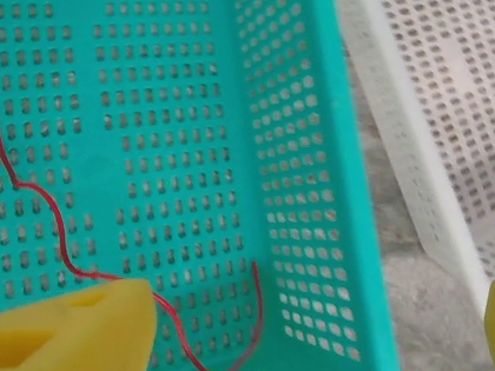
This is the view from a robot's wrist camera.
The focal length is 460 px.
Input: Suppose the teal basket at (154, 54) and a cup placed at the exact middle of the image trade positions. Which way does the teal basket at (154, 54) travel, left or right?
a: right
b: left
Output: a
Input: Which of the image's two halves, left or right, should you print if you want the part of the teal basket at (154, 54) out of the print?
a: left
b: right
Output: b
